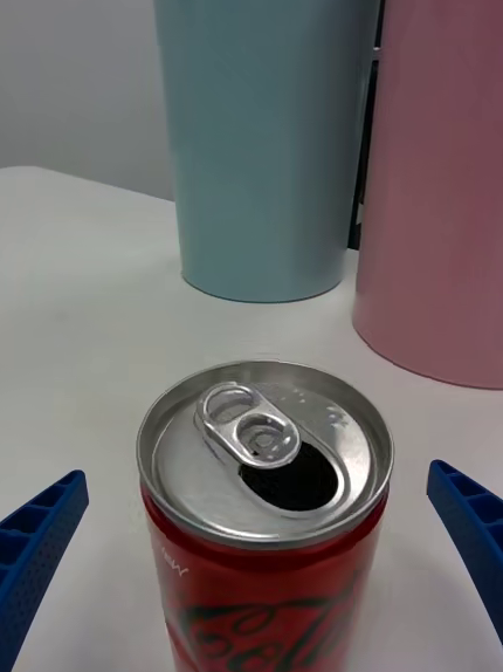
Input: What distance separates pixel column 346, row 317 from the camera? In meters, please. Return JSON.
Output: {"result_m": 0.351}
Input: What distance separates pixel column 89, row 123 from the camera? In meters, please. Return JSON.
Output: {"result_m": 1.439}
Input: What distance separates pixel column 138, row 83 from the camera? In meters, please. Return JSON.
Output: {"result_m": 1.522}
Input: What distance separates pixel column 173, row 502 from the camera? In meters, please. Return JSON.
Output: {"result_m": 0.082}
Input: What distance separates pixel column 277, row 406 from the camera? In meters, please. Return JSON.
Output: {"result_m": 0.104}
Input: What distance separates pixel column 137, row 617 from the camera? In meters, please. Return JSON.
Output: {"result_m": 0.161}
